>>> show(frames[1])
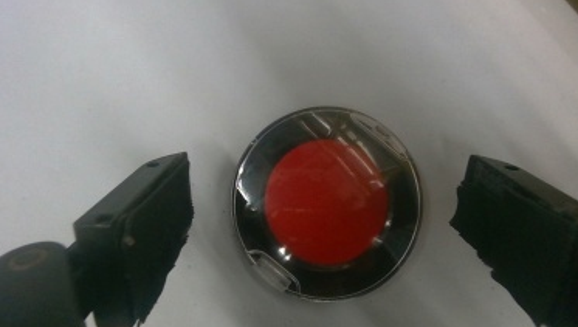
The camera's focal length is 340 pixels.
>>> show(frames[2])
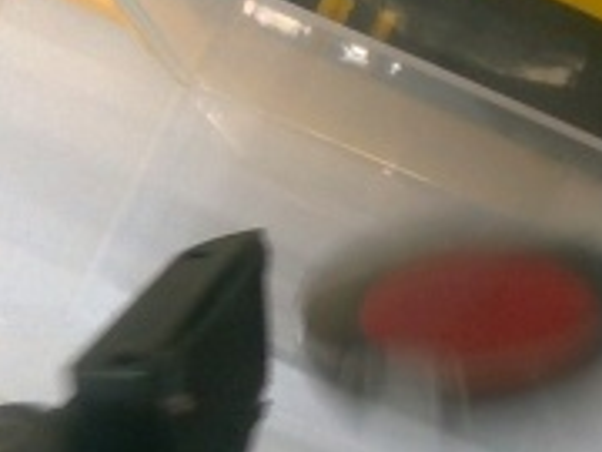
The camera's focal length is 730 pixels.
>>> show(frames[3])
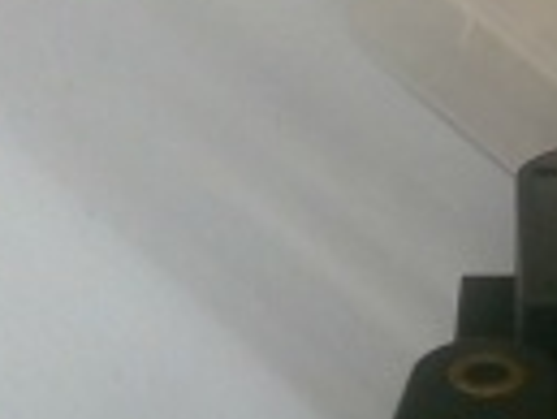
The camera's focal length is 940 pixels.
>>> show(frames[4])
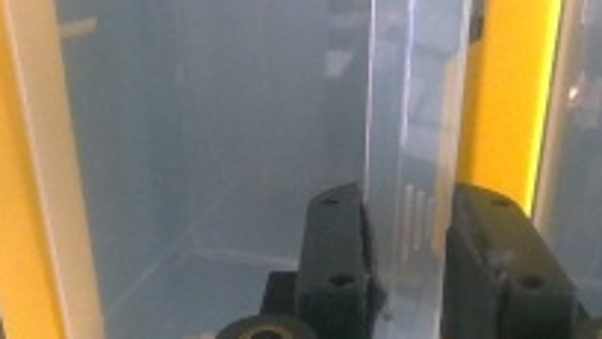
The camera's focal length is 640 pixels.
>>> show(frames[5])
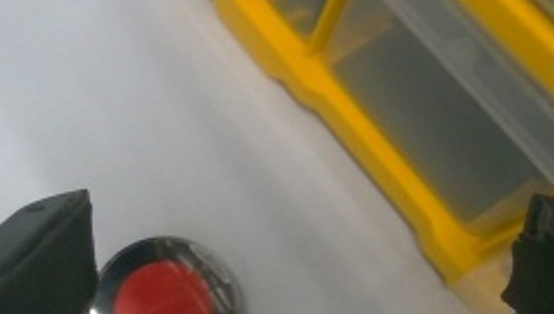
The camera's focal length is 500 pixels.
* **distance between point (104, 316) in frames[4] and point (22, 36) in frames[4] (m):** 0.071
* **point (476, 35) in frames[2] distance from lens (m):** 0.195
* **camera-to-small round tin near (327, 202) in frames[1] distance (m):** 0.108
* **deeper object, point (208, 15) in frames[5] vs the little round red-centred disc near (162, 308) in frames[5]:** point (208, 15) in frames[5]
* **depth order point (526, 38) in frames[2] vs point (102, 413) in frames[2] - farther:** point (526, 38) in frames[2]
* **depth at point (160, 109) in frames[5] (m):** 0.251
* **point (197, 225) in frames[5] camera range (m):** 0.228
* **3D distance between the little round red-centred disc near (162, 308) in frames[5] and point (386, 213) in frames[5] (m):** 0.119
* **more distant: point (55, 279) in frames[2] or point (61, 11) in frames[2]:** point (55, 279) in frames[2]
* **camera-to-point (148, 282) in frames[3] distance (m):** 0.199
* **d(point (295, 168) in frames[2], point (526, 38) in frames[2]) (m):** 0.074
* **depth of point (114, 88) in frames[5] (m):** 0.250
